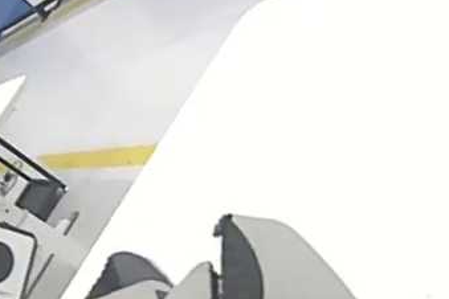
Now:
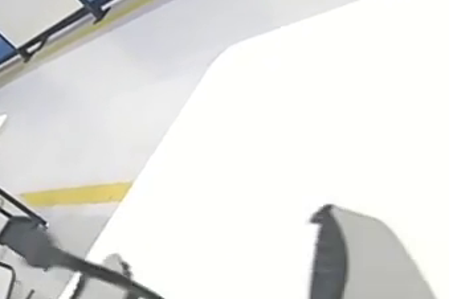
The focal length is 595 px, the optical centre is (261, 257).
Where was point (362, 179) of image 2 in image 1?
[395, 147]
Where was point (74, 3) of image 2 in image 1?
out of view
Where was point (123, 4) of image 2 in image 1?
out of view
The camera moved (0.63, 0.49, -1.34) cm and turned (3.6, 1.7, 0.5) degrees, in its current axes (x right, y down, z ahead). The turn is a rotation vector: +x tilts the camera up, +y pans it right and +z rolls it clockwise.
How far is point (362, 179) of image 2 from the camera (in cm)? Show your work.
In image 1: (395, 147)
Lens distortion: small
Corrected for the turn = (395, 147) rotated by (-3.6, -1.7, -0.5) degrees = (375, 185)
Disparity in x = 375 - 362 = 13 px
Pixels from centre = 375 - 261 = 114 px
Depth = (focal length * move right - pixels from centre * move ahead) / disparity = (595 * 0.63 - 114 * (-1.34)) / 13 = (374.85 - (-152.76)) / 13 = 527.61 / 13 = 40.6 cm
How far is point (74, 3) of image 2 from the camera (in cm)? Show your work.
In image 1: out of view, so can't triangulate
Estimated depth ≈ 393.3 cm
